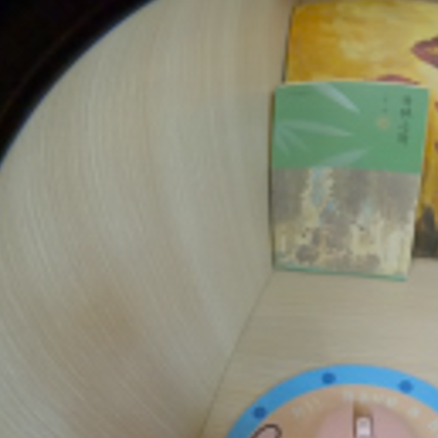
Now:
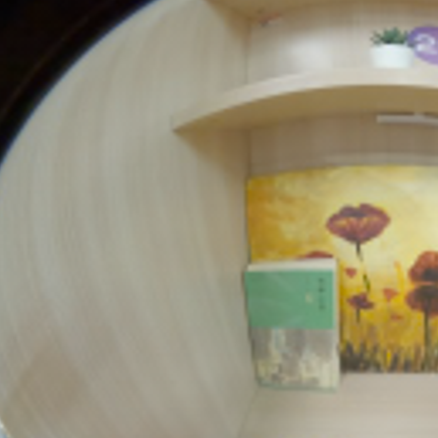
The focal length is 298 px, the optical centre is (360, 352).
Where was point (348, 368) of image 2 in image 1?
[421, 249]
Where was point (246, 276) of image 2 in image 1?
[278, 95]
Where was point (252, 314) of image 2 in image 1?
[279, 147]
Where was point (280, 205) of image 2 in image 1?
[343, 25]
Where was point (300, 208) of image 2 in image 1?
[374, 30]
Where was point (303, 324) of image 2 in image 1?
[368, 162]
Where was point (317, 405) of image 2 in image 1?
[377, 300]
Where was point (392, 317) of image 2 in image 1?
out of view
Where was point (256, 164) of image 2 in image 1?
out of view
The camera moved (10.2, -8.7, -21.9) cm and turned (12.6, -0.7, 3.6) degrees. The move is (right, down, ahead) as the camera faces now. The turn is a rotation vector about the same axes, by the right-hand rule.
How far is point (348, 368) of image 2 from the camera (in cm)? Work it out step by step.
Same point in image 1: (421, 249)
Lens distortion: too large to triangulate
Depth ≈ 60.3 cm
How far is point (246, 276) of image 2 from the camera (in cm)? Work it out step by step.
Same point in image 1: (278, 95)
Lens distortion: too large to triangulate
Depth ≈ 49.5 cm
